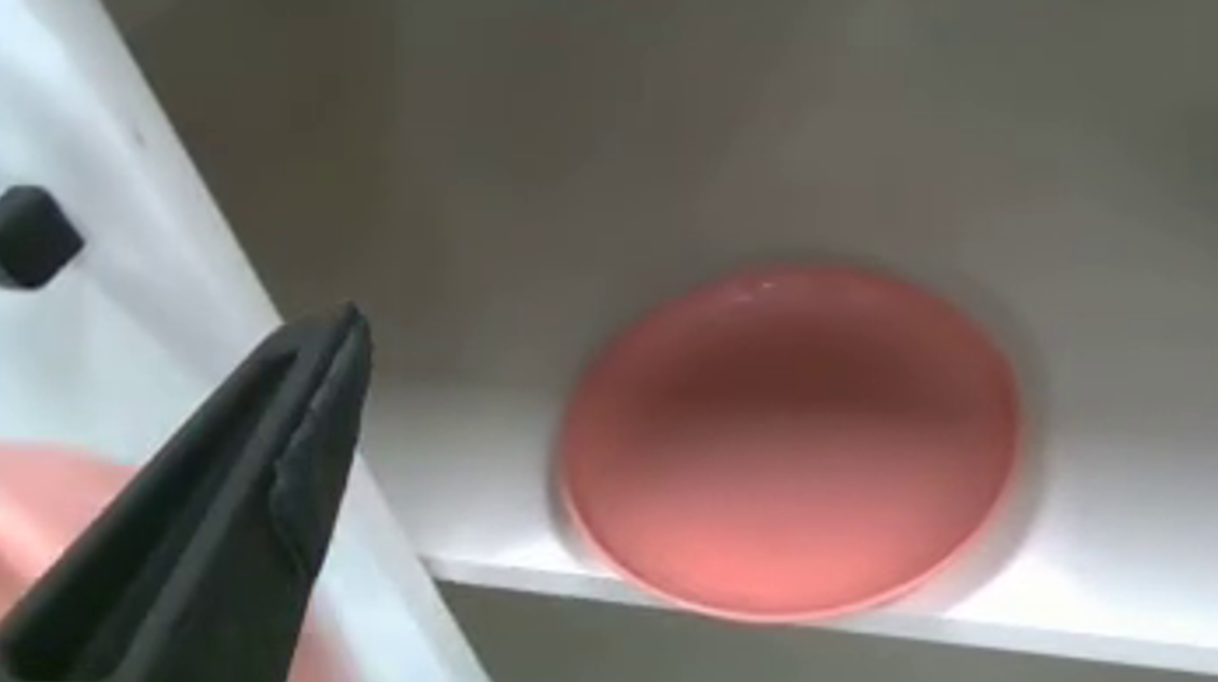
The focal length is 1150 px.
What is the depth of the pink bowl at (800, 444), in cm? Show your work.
True size ≈ 16.8 cm
Endpoints: (561, 444), (1016, 444)
Size in the image = 1016 - 561 = 455 px
Depth = focal length * true size / size in the image = 1150 * 16.8 / 455 = 42.5 cm
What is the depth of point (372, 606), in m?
0.42
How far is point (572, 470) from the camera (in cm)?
42.7
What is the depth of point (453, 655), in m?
0.46
